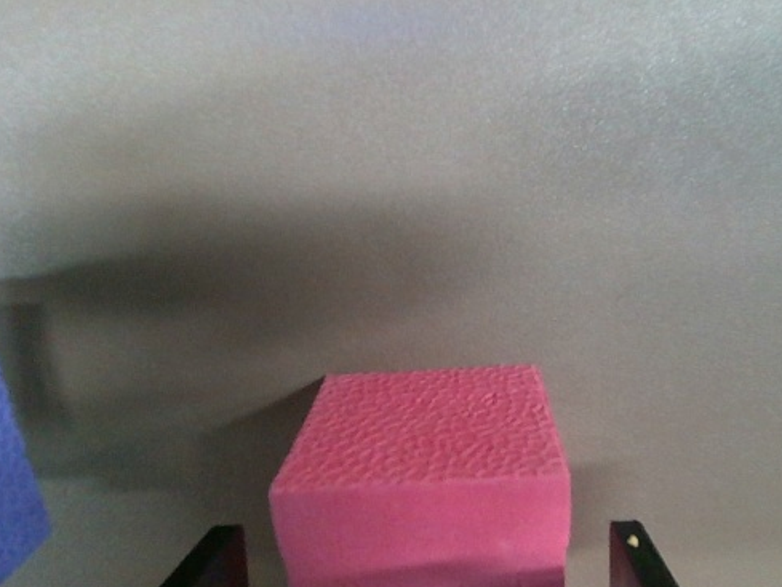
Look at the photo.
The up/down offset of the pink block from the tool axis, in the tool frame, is 3.3 centimetres up.
